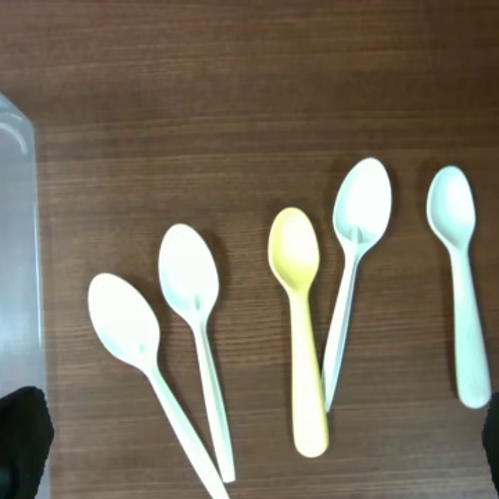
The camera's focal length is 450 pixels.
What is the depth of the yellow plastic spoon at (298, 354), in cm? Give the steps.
True size ~ 15.8 cm
Opposite edges: (291, 208), (304, 454)
Size in pixels = sqrt((304 - 291)**2 + (454 - 208)**2) = 246 px
Distance from the camera = focal length * true size / size in pixels = 450 * 15.8 / 246 = 28.9 cm
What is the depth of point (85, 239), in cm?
29.8
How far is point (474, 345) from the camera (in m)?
0.294
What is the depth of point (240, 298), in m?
0.298
